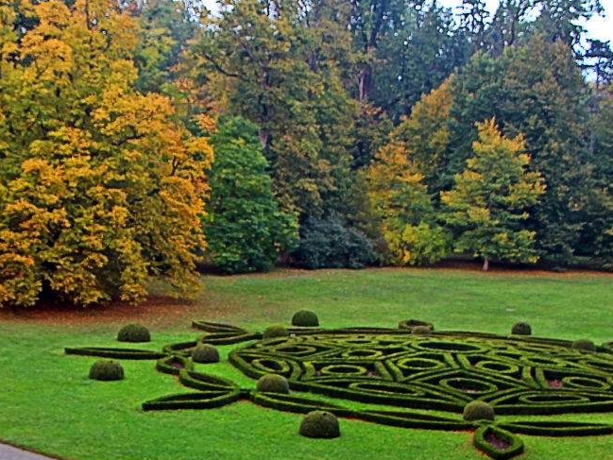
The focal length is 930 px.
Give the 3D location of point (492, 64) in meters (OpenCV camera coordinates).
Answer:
(13.10, -11.71, 67.20)

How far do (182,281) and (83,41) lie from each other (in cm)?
1078

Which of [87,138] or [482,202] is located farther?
[482,202]

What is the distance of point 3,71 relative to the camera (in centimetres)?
3762

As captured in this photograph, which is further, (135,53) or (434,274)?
(434,274)

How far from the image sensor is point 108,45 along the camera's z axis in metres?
39.1

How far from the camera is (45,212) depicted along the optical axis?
111 feet

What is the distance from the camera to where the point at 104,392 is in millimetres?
22544

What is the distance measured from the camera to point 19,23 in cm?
4391

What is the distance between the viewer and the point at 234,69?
58.3m

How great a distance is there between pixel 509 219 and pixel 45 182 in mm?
34529

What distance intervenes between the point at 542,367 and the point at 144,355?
11339 mm

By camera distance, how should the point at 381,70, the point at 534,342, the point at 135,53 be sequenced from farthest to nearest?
the point at 381,70
the point at 135,53
the point at 534,342

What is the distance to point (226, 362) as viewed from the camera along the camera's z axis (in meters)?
27.0

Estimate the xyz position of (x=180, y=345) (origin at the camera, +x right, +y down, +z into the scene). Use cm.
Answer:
(-396, 363, 2897)

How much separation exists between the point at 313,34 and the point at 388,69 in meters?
18.3

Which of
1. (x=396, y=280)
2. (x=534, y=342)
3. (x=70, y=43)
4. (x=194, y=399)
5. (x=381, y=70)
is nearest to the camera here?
(x=194, y=399)

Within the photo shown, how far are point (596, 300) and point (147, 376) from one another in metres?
29.1

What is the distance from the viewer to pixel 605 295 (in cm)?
4990

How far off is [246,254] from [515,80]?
78.2ft

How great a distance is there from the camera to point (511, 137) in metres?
64.0

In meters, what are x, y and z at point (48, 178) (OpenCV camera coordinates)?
(-9.57, -1.93, 33.79)

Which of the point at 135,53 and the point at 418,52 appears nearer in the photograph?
the point at 135,53
